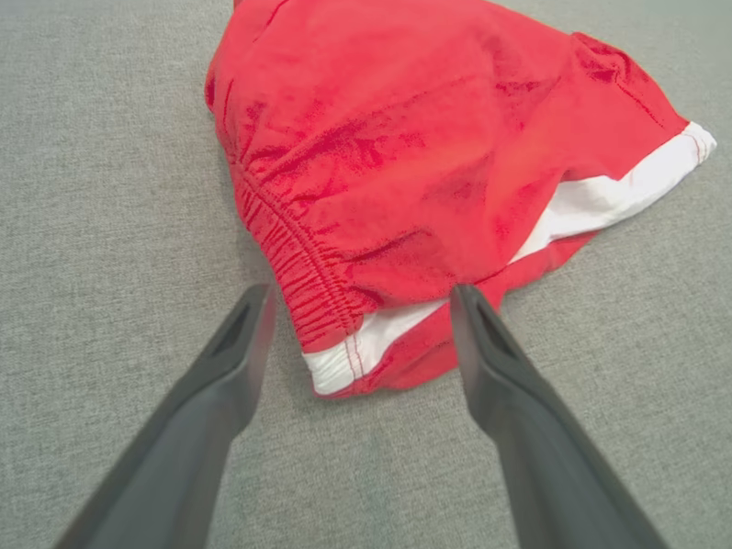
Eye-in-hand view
Could you check if the point at (x=558, y=101) is closer to the camera than 40 cm?
yes
Could you check if the gathered elastic waistband at (x=289, y=251) is closer to the camera than 9 cm?
no
Could you check if the point at (x=377, y=496) is closer to the camera than 20 cm?
yes
Could you check if the point at (x=715, y=339) is closer to the camera than 12 cm?
no
Could you check if the point at (x=299, y=22) is closer to the camera than 30 cm?
yes
Could you check if the point at (x=112, y=374) is closer to the camera than 30 cm?
yes
